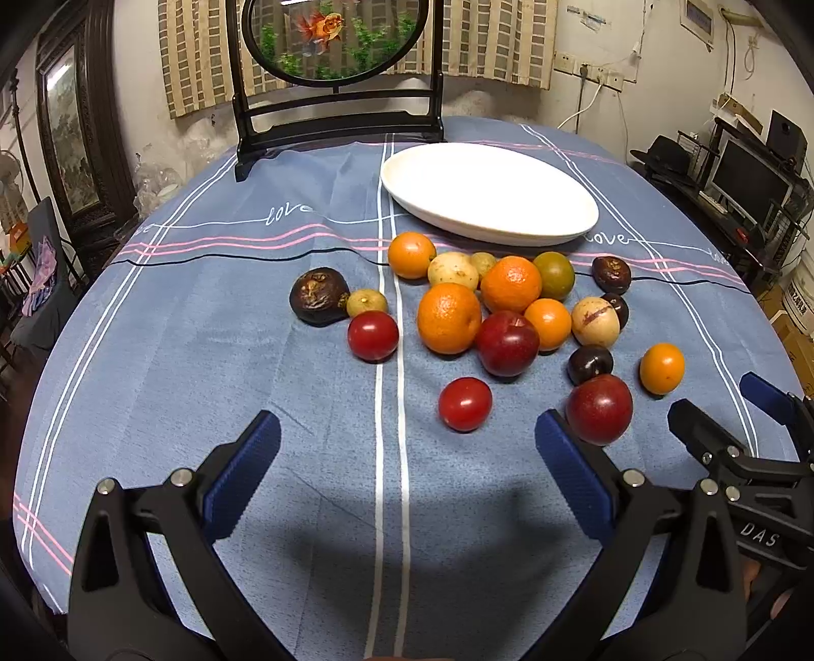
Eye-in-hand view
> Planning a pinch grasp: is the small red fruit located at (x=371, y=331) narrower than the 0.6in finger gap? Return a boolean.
false
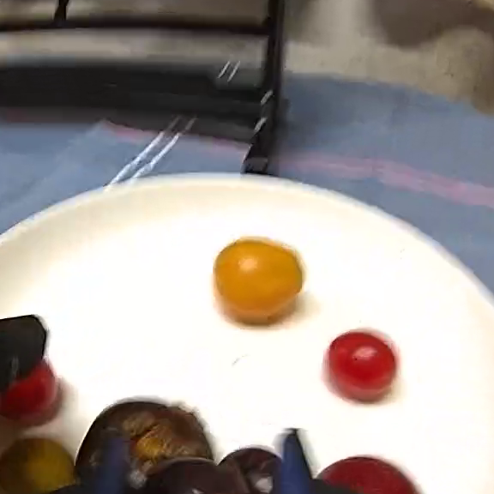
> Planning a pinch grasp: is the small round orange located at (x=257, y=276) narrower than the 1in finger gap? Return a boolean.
false
